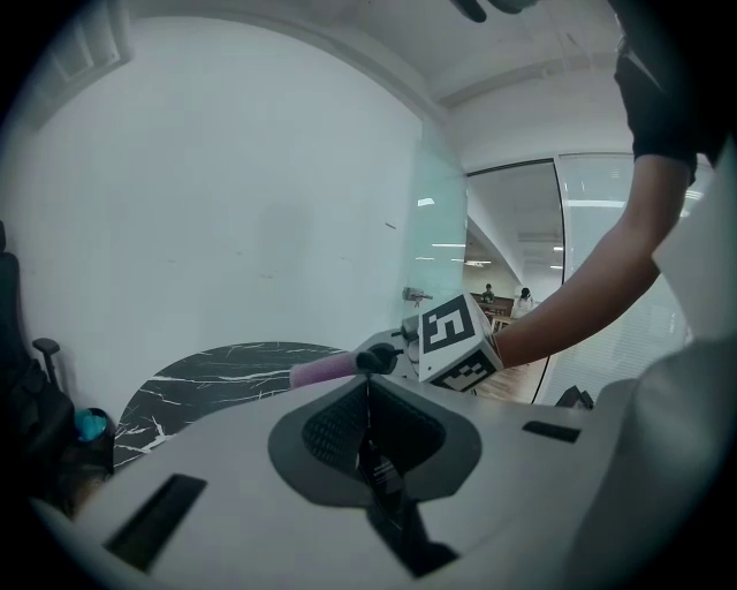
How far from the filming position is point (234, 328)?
610mm

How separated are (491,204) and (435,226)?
6.622 feet

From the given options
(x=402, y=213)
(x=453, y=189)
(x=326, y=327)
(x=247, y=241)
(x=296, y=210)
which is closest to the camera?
(x=247, y=241)

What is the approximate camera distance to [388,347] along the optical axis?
21.6 cm

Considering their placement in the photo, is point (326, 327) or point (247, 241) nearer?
point (247, 241)

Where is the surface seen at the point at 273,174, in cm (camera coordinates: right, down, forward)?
(-41.2, -51.6, 62.1)

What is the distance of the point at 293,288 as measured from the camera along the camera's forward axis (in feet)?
2.456

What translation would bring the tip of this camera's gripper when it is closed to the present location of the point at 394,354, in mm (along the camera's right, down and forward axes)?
(26, 24, 99)

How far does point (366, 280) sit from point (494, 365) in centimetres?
86.2

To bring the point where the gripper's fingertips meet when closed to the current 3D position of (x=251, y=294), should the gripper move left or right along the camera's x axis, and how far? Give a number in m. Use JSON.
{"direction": "left", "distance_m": 0.491}

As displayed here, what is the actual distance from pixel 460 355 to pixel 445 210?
58.95 inches

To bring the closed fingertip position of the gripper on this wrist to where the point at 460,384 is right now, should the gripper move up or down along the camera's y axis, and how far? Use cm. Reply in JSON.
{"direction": "down", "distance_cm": 3.2}

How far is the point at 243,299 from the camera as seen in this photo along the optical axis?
0.627 m

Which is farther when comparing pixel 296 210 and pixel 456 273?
pixel 456 273

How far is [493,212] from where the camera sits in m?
2.459

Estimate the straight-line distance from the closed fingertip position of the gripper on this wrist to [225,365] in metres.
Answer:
0.580

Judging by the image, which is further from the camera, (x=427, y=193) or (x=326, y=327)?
(x=427, y=193)

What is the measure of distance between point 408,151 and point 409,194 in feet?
1.128

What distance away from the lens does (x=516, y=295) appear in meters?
3.734

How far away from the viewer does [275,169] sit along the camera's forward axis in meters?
0.621

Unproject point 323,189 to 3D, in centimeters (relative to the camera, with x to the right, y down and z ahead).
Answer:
(-21.8, -50.2, 76.3)

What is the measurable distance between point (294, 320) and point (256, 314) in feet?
0.565

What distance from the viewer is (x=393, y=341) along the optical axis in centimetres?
21.5

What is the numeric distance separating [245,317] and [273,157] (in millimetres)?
713

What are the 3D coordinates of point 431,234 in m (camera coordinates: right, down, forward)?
(0.479, -0.436, 1.229)

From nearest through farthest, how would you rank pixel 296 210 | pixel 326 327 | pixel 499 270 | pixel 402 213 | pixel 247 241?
1. pixel 247 241
2. pixel 296 210
3. pixel 326 327
4. pixel 402 213
5. pixel 499 270

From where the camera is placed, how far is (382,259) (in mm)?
1020
